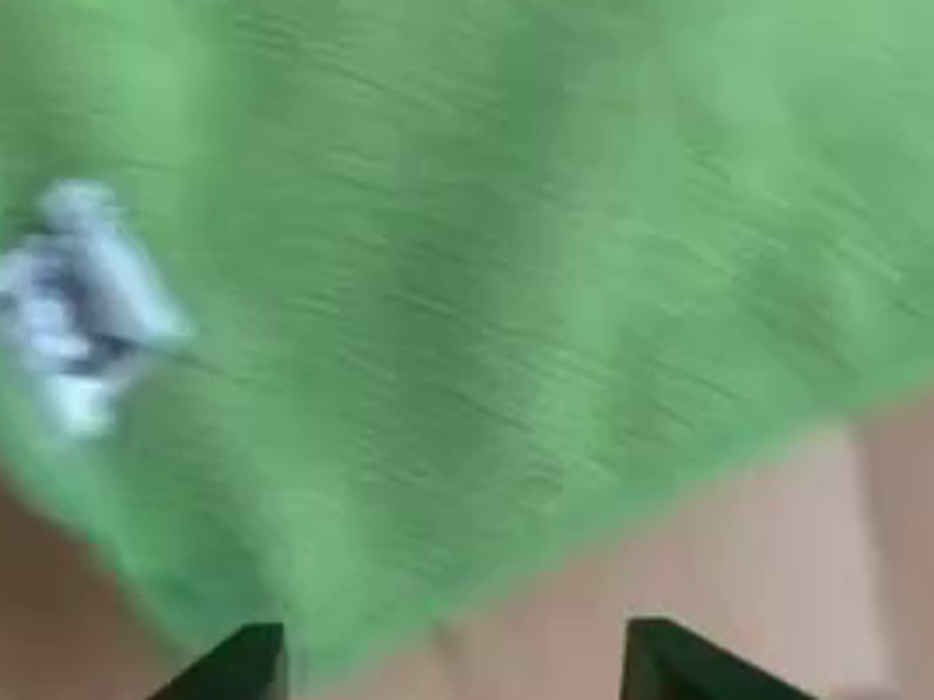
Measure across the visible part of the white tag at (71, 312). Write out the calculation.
Physical size ≈ 1.9 cm
Opposite edges: (13, 346), (152, 266)
Size in the image = sqrt((152 - 13)^2 + (346 - 266)^2) = 160 px
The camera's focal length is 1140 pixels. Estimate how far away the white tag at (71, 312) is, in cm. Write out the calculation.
Distance = focal length * physical size / size in the image = 1140 * 1.9 / 160 = 13.5 cm
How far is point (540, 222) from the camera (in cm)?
13.6
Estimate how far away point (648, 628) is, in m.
0.102
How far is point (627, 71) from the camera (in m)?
0.134
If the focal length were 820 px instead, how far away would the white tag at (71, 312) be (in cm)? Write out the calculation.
Distance = focal length * physical size / size in the image = 820 * 1.9 / 160 = 9.7 cm
